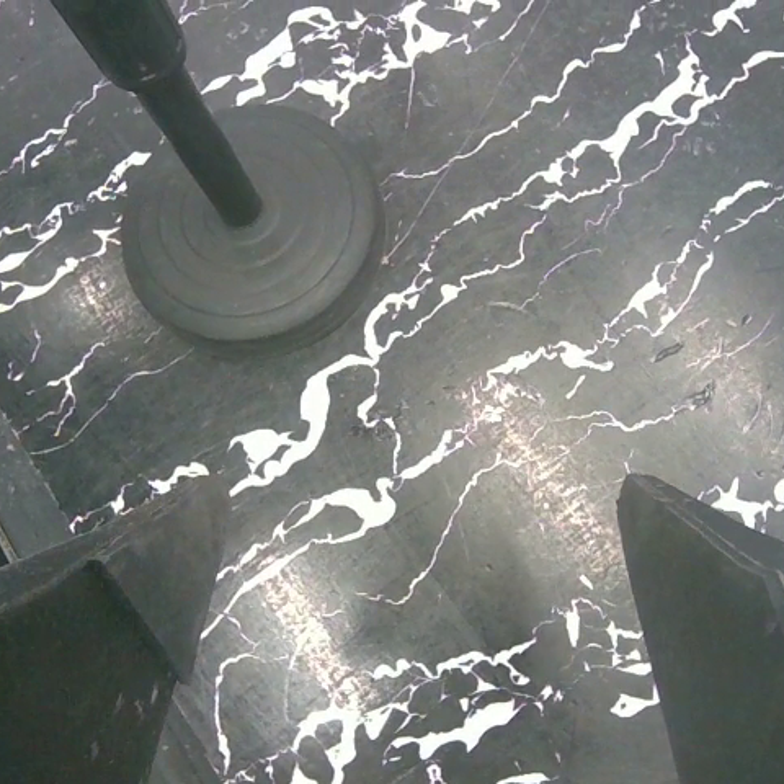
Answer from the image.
> Which one is closer to the fingertips here, the black pole seen at x=128, y=33 or the black stand seen at x=253, y=232? Reply in plain English.
Of the black pole seen at x=128, y=33 and the black stand seen at x=253, y=232, the manipulator's fingertips sit nearer to the black pole.
